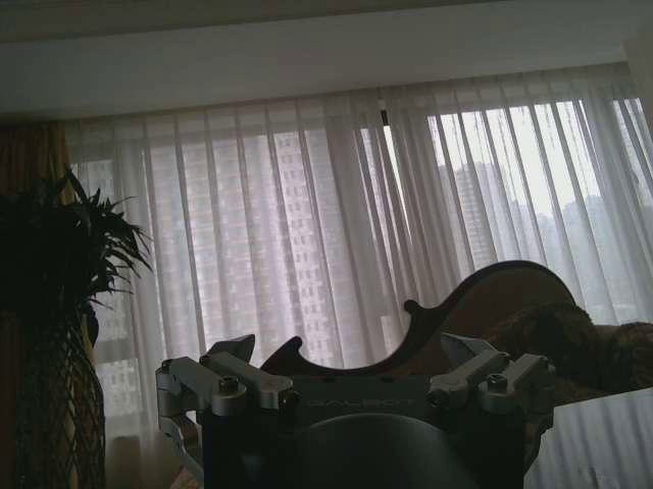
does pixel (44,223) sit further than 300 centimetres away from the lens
No.

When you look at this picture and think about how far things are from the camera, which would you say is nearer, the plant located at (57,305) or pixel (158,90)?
The plant located at (57,305).

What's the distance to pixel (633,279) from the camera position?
258 centimetres.

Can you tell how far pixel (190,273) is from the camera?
233 centimetres.

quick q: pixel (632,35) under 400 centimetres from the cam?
Yes.

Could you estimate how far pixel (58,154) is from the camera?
225 centimetres.

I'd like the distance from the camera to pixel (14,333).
199 centimetres.

